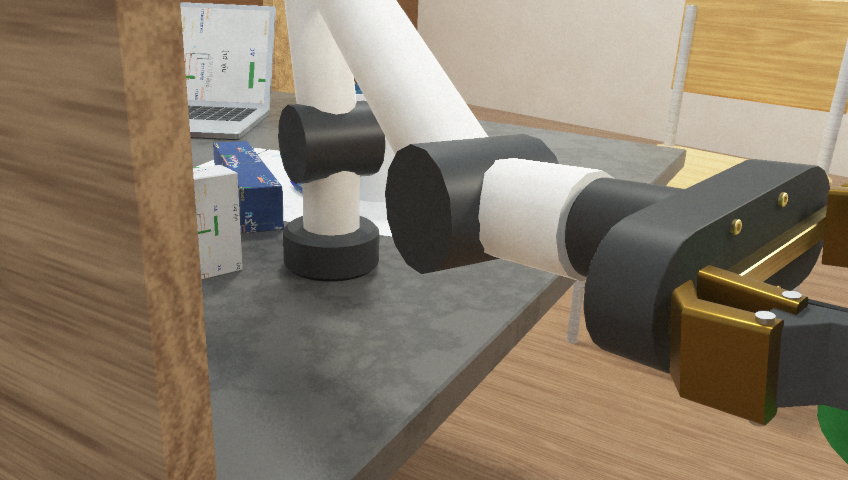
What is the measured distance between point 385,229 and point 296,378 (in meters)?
0.278

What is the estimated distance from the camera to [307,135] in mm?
515

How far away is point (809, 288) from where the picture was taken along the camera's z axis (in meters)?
2.170

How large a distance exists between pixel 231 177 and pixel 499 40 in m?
4.582

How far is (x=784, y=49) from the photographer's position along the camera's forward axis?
1.630 m

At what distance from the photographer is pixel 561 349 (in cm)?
173.8

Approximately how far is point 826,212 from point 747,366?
0.383ft

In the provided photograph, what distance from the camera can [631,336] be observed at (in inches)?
8.26

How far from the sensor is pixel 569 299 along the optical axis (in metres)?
2.019

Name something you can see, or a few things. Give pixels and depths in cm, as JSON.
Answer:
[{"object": "box", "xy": [252, 187], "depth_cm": 64.4}]

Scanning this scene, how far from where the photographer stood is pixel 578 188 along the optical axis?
0.280 m

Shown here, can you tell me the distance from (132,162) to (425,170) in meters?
0.153

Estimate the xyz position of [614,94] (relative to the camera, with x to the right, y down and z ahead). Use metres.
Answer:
(1.193, -0.911, 4.351)

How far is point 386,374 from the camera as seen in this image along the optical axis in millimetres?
433

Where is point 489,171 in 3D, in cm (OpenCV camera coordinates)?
(2.9, -3.1, 31.2)

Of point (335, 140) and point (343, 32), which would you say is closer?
point (343, 32)

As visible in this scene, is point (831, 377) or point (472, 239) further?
point (472, 239)

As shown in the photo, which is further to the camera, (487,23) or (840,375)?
(487,23)
